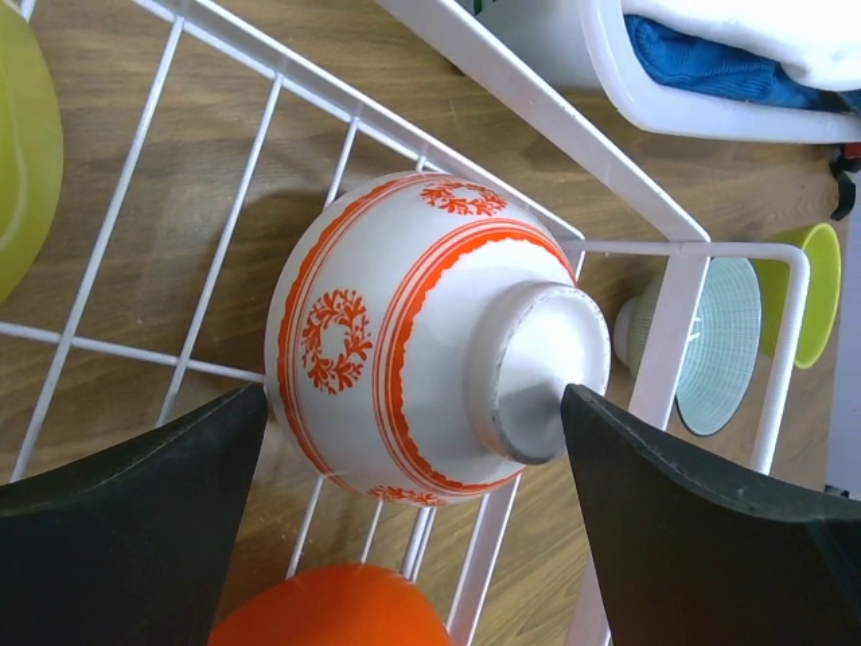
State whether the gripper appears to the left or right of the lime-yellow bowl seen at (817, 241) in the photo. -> left
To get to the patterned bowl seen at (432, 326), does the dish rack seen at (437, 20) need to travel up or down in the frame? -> down
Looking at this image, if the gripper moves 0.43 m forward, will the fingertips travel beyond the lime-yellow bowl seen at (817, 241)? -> Yes.
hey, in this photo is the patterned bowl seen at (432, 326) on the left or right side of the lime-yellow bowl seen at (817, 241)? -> left
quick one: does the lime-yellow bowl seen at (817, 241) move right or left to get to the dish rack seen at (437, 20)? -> left
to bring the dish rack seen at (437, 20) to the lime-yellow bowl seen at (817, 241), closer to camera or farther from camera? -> farther
